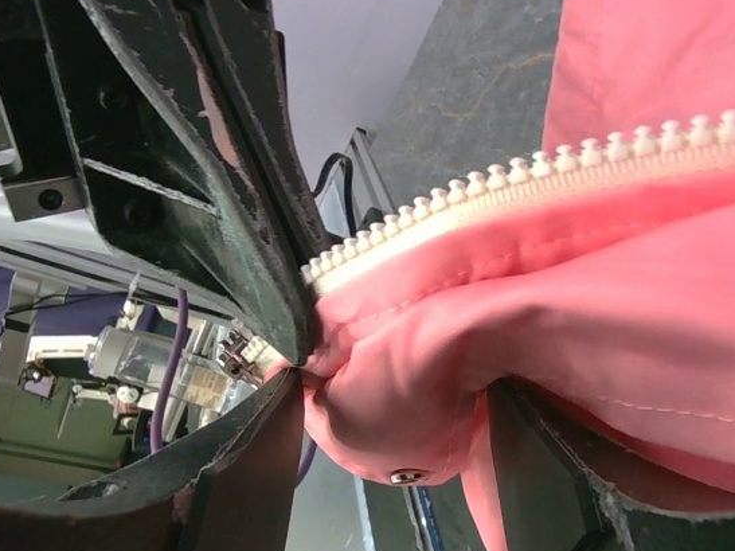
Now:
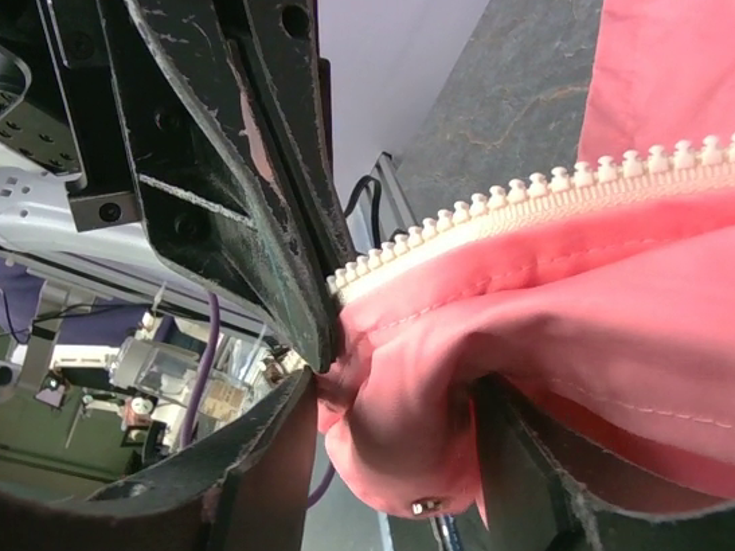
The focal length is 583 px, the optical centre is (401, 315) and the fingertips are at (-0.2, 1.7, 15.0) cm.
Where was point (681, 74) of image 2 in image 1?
[649, 35]
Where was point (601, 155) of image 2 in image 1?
[580, 133]
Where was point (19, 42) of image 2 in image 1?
out of view
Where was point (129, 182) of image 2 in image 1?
[71, 166]
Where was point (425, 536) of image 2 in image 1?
[402, 521]
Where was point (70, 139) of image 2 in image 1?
out of view
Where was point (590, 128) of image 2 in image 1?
[557, 95]
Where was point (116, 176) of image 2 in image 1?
[56, 160]
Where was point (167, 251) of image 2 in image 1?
[118, 241]
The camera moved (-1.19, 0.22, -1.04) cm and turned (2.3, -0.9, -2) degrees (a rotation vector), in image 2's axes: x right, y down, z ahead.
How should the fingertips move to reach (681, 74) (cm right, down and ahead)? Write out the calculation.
In image 1: (649, 35)
Lens distortion: small
With the camera's turn undone = (649, 35) rotated by (-2.3, 0.9, 2) degrees = (664, 70)
Shift in x = 664 - 681 = -17 px
Pixels from centre = 664 - 401 = 263 px
Depth = (focal length * move right - pixels from centre * move ahead) / shift = (583 * (-1.19) - 263 * (-1.04)) / (-17) = (-693.77 - (-273.52)) / (-17) = -420.25 / (-17) = 24.7 cm
Right of the camera ≈ 12.0 cm
Down from the camera ≈ -10.3 cm
From the fingertips = (right, down, depth) - fingertips = (12.0, -10.3, 24.7) - (-0.2, 1.7, 15.0) = (12.2, -12.0, 9.7) cm
Would closing now pinch that exact spot? no
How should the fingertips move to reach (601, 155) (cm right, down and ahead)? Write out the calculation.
In image 1: (580, 133)
Lens distortion: small
With the camera's turn undone = (580, 133) rotated by (-2.3, 0.9, 2) degrees = (594, 164)
Shift in y = 164 - 155 = 9 px, too small to triangulate
Estimated depth ≈ 27.3 cm
Right of the camera = (x - centre x) * depth / focal length = (601 - 401) * 27.3 / 583 = 9.4 cm
Down from the camera = (y - centre y) * depth / focal length = (155 - 315) * 27.3 / 583 = -7.5 cm
From the fingertips = (right, down, depth) - fingertips = (9.4, -7.5, 27.3) - (-0.2, 1.7, 15.0) = (9.6, -9.2, 12.3) cm
Would closing now pinch that exact spot? no
